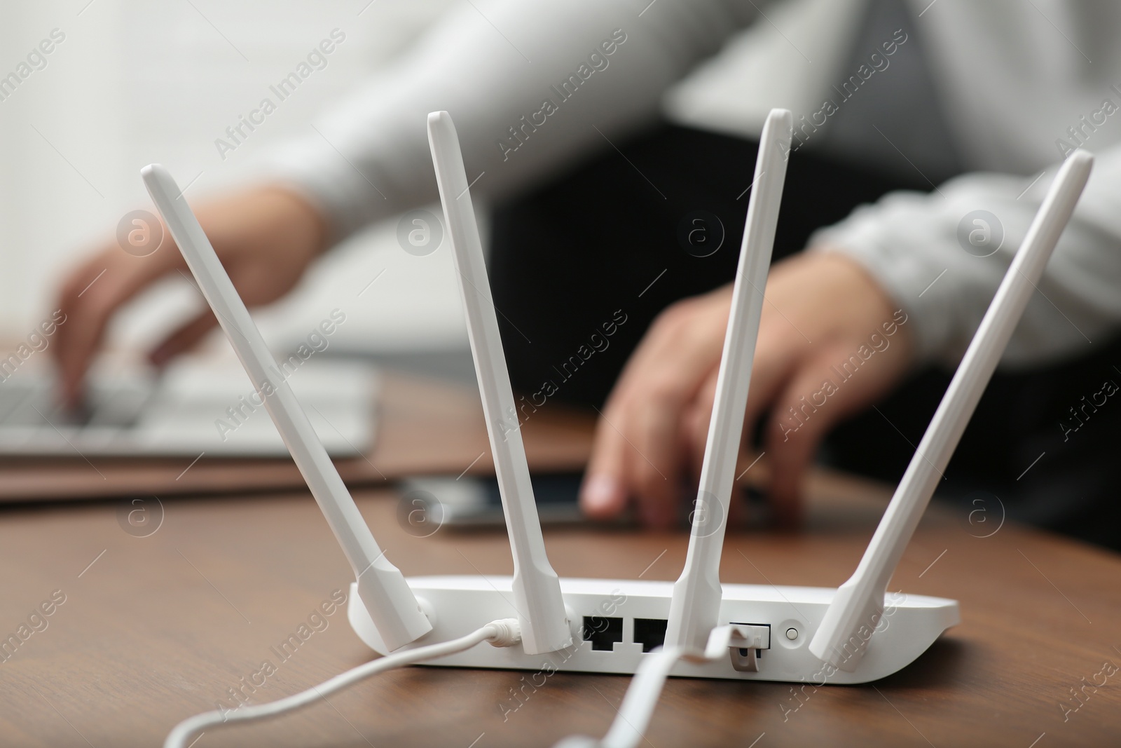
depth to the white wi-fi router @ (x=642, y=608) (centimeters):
43
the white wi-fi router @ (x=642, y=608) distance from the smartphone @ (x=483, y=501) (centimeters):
22
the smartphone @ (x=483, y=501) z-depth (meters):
0.64
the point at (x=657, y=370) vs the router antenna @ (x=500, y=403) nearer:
router antenna @ (x=500, y=403)
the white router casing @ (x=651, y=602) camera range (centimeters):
43
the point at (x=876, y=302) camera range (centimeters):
67
